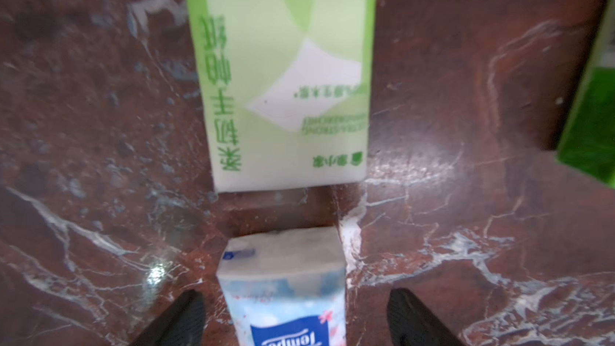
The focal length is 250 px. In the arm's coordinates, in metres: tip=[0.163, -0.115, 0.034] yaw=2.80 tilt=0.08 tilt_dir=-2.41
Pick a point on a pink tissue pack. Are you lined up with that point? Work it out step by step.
Pink tissue pack: at (284, 309)
Spot straight below the gripper: (294, 287)
Offset right in the image ~ -0.004 m
Offset up in the image ~ -0.010 m
Image right, in the arm's axes = (cos(yaw), sin(yaw)) = (cos(2.80), sin(2.80)) = (-0.942, 0.335)
Image up, in the arm's axes = (-sin(yaw), cos(yaw)) = (-0.335, -0.942)
Move = offset right * image right + offset up * image up = -0.004 * (-0.942, 0.335) + (-0.010) * (-0.335, -0.942) = (0.007, 0.008) m
Target = tip + move = (0.163, -0.115) + (0.007, 0.008) = (0.170, -0.107) m
Distance to move = sqrt(0.007**2 + 0.008**2) = 0.011 m
Lined up (within 0.02 m)? 0.011 < 0.02, so yes
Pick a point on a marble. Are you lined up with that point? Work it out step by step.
Marble: at (59, 135)
Spot straight below the gripper: (294, 287)
Offset right in the image ~ -0.095 m
Offset up in the image ~ 0.054 m
Image right, in the arm's axes = (cos(yaw), sin(yaw)) = (cos(2.80), sin(2.80)) = (-0.942, 0.335)
Image up, in the arm's axes = (-sin(yaw), cos(yaw)) = (-0.335, -0.942)
Move = offset right * image right + offset up * image up = -0.095 * (-0.942, 0.335) + 0.054 * (-0.335, -0.942) = (0.071, -0.083) m
Target = tip + move = (0.163, -0.115) + (0.071, -0.083) = (0.234, -0.198) m
Distance to move = sqrt(0.071**2 + (-0.083)**2) = 0.109 m
Lined up (within 0.02 m)? 0.109 >= 0.02, so no
